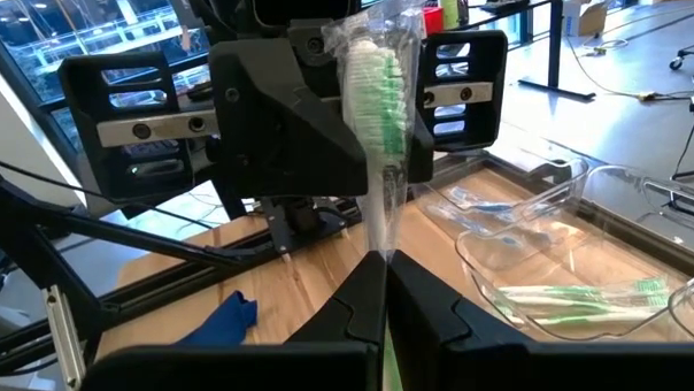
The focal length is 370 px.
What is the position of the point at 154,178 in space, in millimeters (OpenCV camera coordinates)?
(-83, -7, 162)

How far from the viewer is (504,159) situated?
68.0cm

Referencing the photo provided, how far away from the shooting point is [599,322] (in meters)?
0.389

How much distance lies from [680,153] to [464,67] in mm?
2503

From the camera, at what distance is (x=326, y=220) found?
2.170 feet

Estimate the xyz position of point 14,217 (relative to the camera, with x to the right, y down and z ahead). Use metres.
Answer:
(-0.422, 0.028, 0.475)

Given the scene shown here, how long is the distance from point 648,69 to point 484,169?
3278mm

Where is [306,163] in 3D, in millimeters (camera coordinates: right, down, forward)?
(-13, -10, 119)

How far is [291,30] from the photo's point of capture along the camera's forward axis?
0.536 feet

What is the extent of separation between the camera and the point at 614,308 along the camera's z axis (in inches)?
15.54

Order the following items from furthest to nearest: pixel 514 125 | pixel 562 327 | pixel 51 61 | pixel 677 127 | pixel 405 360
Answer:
pixel 51 61 → pixel 514 125 → pixel 677 127 → pixel 562 327 → pixel 405 360

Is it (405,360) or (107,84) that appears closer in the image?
(405,360)

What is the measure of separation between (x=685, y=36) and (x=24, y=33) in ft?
18.481

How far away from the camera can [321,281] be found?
56.2cm

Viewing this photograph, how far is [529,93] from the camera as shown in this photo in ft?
10.434

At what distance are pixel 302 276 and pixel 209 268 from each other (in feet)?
0.548

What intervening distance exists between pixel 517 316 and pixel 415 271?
39.5cm

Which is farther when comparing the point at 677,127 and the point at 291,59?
the point at 677,127

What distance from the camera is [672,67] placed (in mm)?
2869

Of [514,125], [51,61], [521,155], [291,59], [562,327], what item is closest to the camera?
[291,59]

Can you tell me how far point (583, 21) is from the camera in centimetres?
368.3

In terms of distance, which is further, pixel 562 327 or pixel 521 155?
pixel 521 155

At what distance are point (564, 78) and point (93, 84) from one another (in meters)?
3.755
